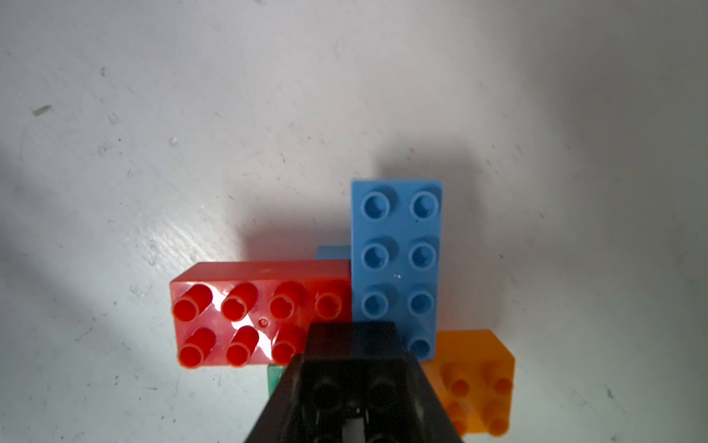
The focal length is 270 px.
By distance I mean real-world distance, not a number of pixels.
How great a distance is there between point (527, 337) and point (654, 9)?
0.131 metres

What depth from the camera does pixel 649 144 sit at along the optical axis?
10.9 cm

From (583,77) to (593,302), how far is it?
0.091 m

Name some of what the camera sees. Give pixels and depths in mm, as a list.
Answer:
- small black square plastic brick (353, 391): 79 mm

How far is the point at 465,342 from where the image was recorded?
0.375 ft

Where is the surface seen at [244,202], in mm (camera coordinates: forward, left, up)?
(106, 44, 7)

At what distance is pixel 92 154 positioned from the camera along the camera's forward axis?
10.0cm

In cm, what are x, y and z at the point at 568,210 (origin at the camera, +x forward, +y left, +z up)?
(11.4, -9.1, 0.4)

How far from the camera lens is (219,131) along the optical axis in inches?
3.92

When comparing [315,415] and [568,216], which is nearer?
[315,415]

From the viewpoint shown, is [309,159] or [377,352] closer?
[377,352]

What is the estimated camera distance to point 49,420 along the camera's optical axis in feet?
0.412

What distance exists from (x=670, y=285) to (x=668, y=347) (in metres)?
0.031

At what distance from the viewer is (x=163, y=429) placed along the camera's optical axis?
0.130 meters

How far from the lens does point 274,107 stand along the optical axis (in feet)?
0.323

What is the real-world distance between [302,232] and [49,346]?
12.1cm

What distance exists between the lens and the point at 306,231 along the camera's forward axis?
4.36 inches

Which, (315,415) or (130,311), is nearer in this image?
(315,415)
